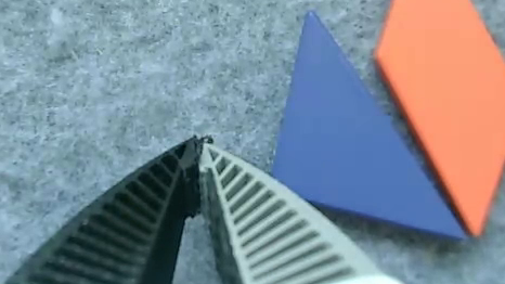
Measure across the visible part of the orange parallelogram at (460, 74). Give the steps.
True size ≈ 2.5 cm
Edge pixels: (401, 107), (500, 53)
Apparent size = √((500 − 401)² + (107 − 53)²) = 113 px
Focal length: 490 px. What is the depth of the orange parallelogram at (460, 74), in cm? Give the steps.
Distance from the camera = focal length × true size ÷ apparent size = 490 × 2.5 ÷ 113 = 10.8 cm
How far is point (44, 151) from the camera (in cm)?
13.8
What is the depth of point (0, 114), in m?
0.14
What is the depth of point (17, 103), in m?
0.14
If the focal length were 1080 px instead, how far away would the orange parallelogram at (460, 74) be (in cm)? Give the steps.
Distance from the camera = focal length × true size ÷ apparent size = 1080 × 2.5 ÷ 113 = 23.9 cm
